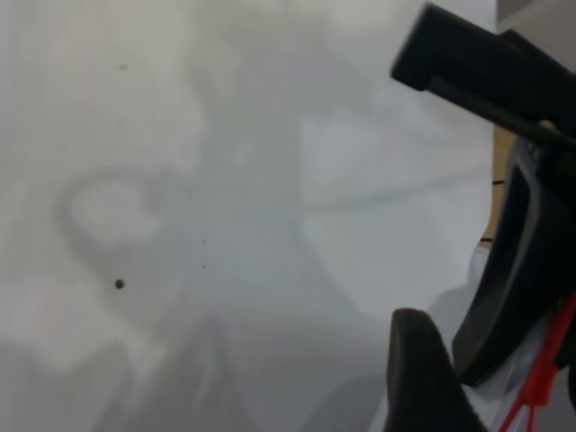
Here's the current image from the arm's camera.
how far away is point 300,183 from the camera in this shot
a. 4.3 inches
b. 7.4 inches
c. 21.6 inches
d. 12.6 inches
d.
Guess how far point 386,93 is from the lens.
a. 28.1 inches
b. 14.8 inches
b.
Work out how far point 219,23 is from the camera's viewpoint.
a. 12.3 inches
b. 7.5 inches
a.
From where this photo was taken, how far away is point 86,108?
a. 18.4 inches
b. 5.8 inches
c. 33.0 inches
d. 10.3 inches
d.
